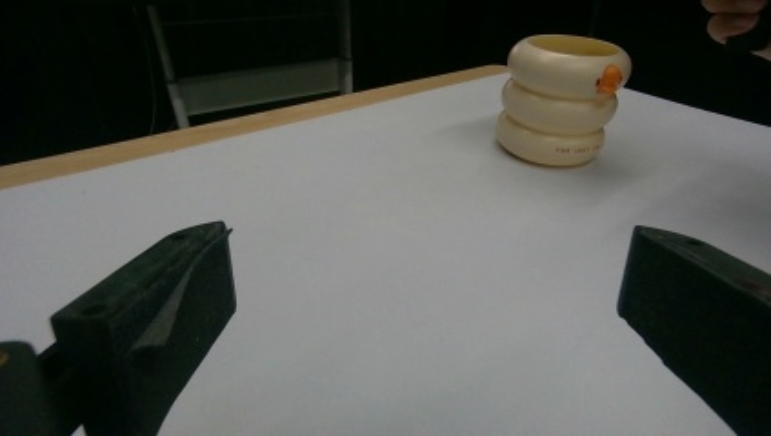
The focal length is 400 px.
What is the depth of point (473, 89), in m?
0.557
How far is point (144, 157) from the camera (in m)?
0.361
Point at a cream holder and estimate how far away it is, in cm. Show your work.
Pixel: (568, 68)
Endpoints: (502, 89), (615, 110)
Span in pixels = √((615 − 502)² + (110 − 89)²) = 115 px
Real span ≈ 9.7 cm
Distance from the camera = focal length × real span / span in pixels = 400 × 9.7 / 115 = 33.7 cm
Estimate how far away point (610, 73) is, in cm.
30.7
